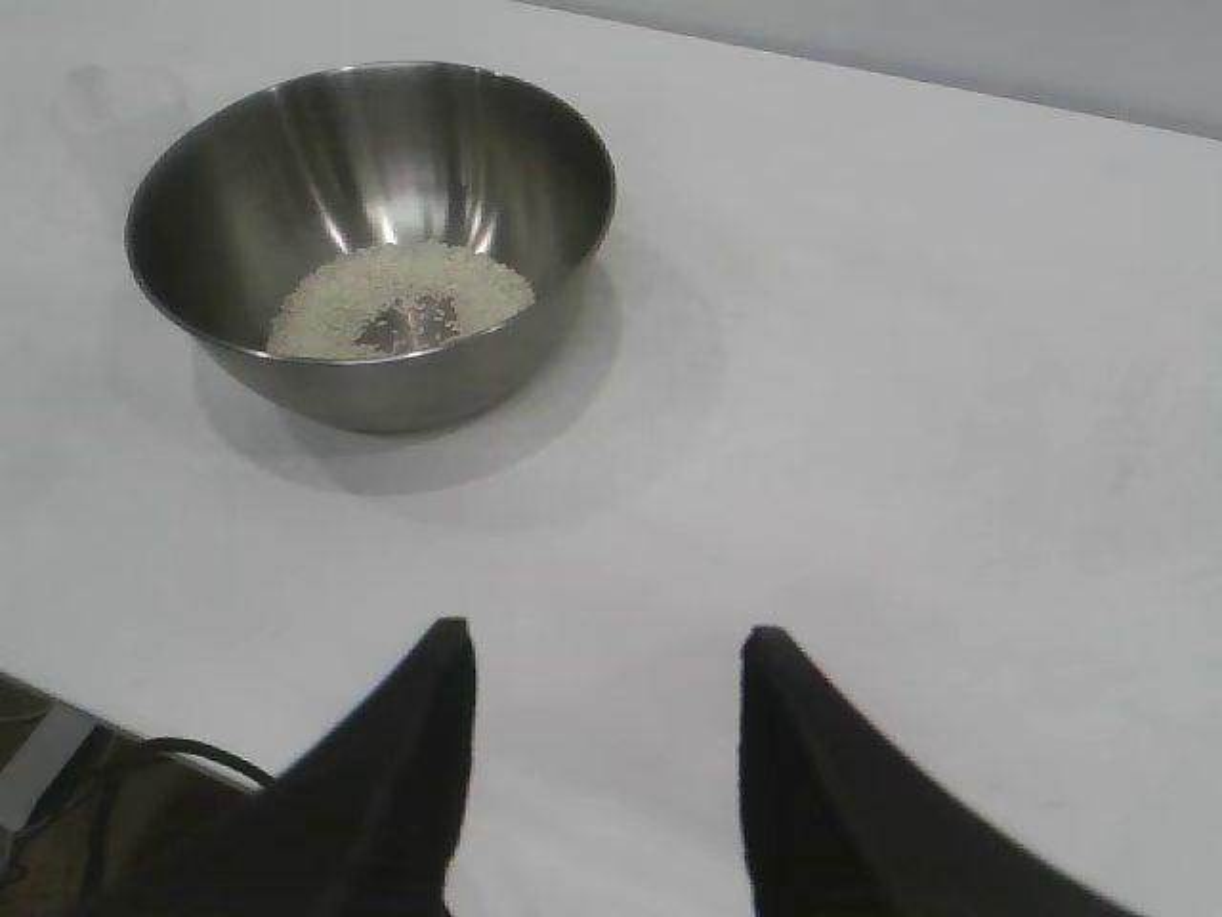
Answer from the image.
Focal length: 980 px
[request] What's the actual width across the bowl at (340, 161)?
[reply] approximately 15.1 cm
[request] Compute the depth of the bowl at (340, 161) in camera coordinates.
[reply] approximately 38.1 cm
